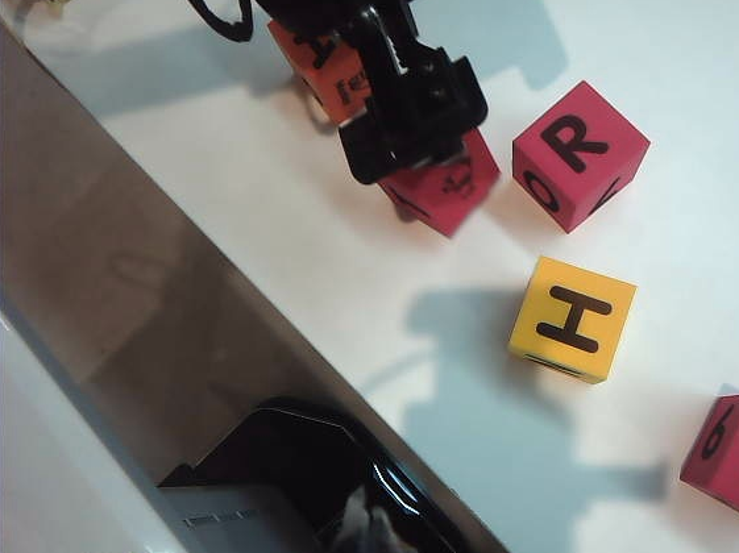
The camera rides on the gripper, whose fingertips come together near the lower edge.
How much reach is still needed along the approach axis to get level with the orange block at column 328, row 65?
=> 12.3 inches
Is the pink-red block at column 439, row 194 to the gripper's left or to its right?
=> Right
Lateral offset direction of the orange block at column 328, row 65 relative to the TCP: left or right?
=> Left
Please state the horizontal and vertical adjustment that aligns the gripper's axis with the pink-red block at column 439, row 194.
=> Right by 0.5 inches / down by 1.7 inches
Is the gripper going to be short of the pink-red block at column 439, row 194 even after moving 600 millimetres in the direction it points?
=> No
